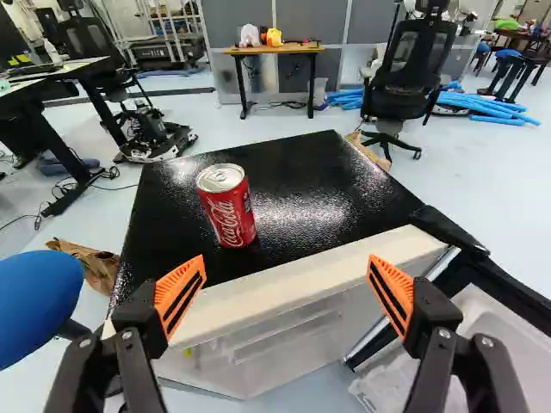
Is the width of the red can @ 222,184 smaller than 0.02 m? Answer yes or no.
no
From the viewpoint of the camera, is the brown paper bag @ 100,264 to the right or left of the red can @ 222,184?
left
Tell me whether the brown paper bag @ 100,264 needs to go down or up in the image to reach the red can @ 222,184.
up
